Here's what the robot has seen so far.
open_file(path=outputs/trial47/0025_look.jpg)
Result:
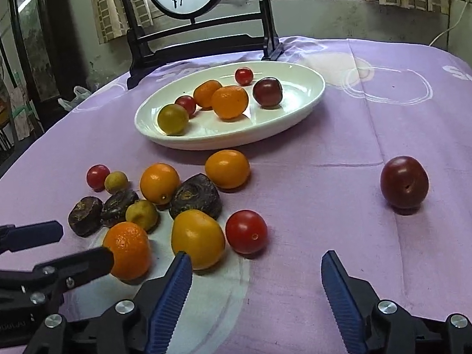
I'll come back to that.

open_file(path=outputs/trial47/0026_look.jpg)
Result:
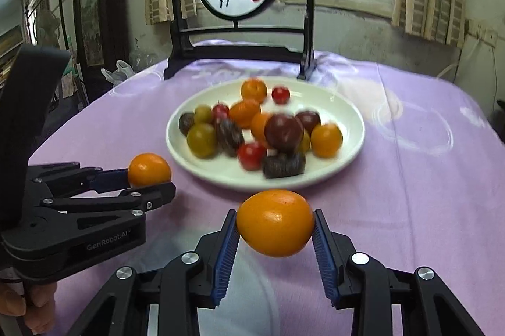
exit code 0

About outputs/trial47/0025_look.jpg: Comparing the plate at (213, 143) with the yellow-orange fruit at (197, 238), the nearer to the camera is the yellow-orange fruit.
